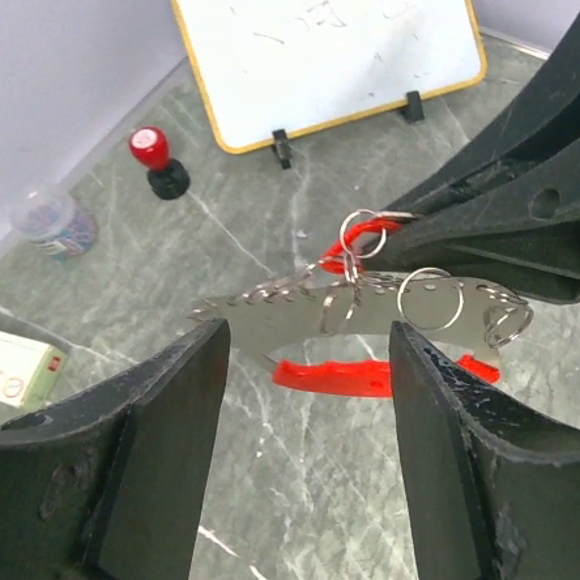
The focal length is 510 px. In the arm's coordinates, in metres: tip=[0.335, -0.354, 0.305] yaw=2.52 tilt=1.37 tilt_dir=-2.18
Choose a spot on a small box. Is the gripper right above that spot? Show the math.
Small box: pixel (4, 367)
Going straight down, the gripper lands at: (361, 468)
Error right in the image ≈ -0.300 m
Error up in the image ≈ 0.074 m
Image right, in the arm's axes = (cos(yaw), sin(yaw)) = (cos(2.52), sin(2.52)) = (-0.813, 0.582)
Image up, in the arm's axes = (-sin(yaw), cos(yaw)) = (-0.582, -0.813)
Move = error right × image right + error up × image up = -0.300 × (-0.813, 0.582) + 0.074 × (-0.582, -0.813) = (0.201, -0.235) m
Target = tip + move = (0.335, -0.354) + (0.201, -0.235) = (0.536, -0.589) m
Distance to move = √(0.201² + (-0.235)²) = 0.309 m
Lined up (within 0.02 m)? 0.309 ≥ 0.02, so no
